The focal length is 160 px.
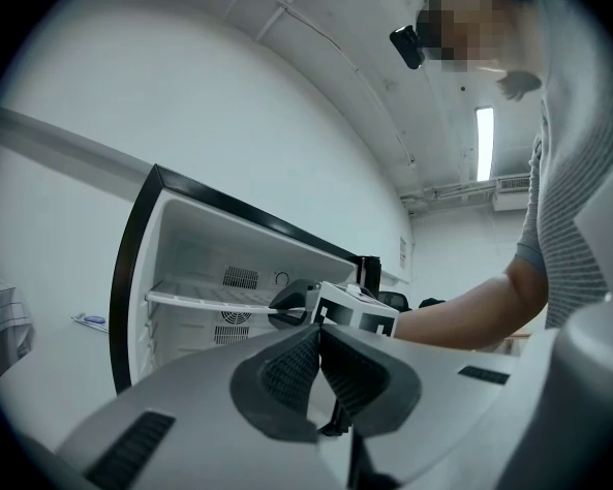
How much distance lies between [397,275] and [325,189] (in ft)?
5.740

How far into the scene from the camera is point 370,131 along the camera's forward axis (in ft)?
5.251

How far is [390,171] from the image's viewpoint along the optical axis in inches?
81.32

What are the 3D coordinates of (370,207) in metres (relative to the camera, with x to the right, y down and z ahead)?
(0.713, -0.426, 1.639)

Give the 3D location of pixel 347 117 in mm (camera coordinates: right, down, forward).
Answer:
(465, -1511, 1507)

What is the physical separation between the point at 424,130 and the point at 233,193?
232.4 cm

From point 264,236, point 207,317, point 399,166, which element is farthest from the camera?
point 399,166

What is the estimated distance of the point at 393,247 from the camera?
201.1 centimetres

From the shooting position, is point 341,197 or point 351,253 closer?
point 351,253

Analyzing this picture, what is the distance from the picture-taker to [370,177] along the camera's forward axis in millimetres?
1735

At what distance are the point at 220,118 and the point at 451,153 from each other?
8.909ft

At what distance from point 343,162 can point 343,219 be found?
58.7 centimetres

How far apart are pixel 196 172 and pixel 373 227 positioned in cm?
163.1

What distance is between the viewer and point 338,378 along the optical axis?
82 mm

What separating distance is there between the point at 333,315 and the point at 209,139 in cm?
96.7

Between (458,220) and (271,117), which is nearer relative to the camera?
(271,117)

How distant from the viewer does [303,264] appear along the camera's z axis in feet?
1.239

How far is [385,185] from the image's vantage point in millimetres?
2034

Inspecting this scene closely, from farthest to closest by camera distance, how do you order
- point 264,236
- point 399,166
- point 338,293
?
point 399,166
point 264,236
point 338,293

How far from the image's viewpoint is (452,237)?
219.2cm

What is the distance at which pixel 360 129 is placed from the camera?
63.65 inches

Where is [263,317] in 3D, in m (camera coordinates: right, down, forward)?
(-0.121, 0.200, 0.401)

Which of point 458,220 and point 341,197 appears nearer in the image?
point 341,197
